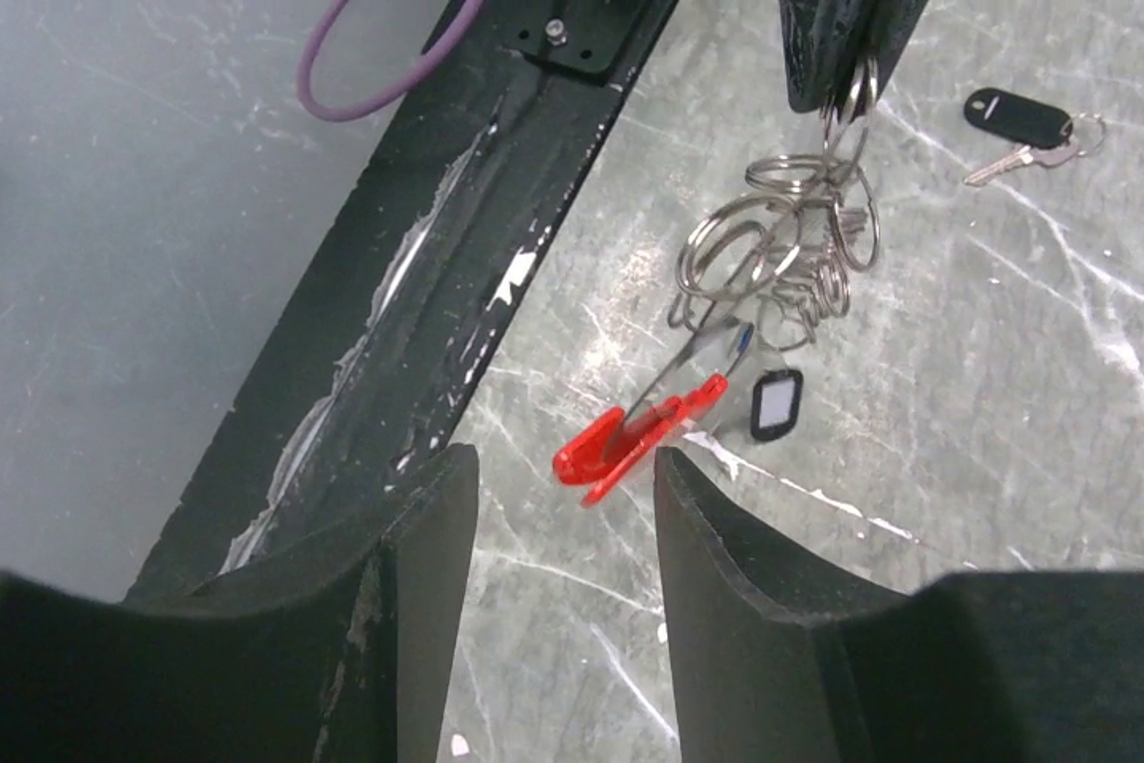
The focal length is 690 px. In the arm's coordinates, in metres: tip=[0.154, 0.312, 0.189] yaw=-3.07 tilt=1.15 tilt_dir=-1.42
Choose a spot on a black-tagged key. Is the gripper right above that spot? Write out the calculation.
Black-tagged key: at (1008, 115)
Where the gripper would land: (645, 520)
Gap right in the picture ≈ 0.182 m
Gap up in the picture ≈ 0.190 m
Picture right, in the arm's axes = (cos(yaw), sin(yaw)) = (cos(-3.07), sin(-3.07)) = (-0.997, -0.072)
Picture up, in the arm's axes = (-sin(yaw), cos(yaw)) = (0.072, -0.997)
Move = gap right × picture right + gap up × picture up = 0.182 × (-0.997, -0.072) + 0.190 × (0.072, -0.997) = (-0.168, -0.203) m
New position = tip + move = (0.154, 0.312) + (-0.168, -0.203) = (-0.014, 0.109) m
Distance to move = √((-0.168)² + (-0.203)²) = 0.264 m
Lined up (within 0.02 m)? 0.264 ≥ 0.02, so no
